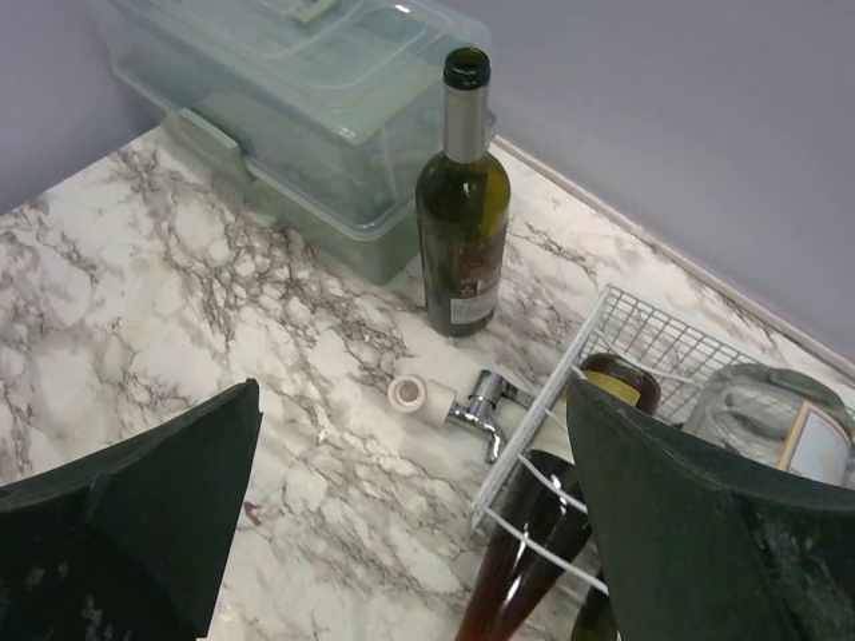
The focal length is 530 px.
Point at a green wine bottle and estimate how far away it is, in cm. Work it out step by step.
Position in the image: (464, 227)
Edge pixels: (416, 192), (510, 192)
Size in pixels = 510 − 416 = 94 px
True size ≈ 7.2 cm
Distance from the camera = focal length × true size ÷ size in pixels = 530 × 7.2 ÷ 94 = 40.6 cm
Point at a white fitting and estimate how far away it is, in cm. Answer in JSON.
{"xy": [433, 399], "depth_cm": 47.0}
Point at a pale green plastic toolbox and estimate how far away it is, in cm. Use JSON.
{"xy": [309, 94], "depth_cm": 41.9}
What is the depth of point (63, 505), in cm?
7.1
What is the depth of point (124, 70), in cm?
59.4
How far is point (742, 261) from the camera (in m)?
0.550
